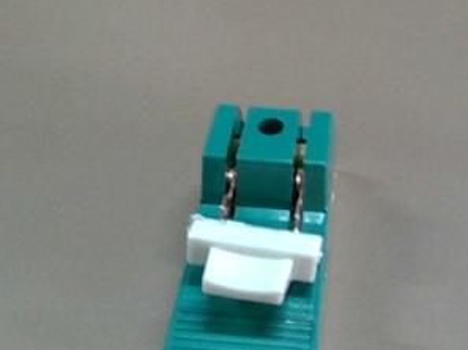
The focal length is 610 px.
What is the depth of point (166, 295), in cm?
21.5
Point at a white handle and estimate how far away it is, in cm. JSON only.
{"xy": [256, 260], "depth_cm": 17.0}
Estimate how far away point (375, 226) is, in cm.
23.9
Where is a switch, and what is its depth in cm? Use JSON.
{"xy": [249, 319], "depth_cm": 17.4}
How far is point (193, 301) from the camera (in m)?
0.177
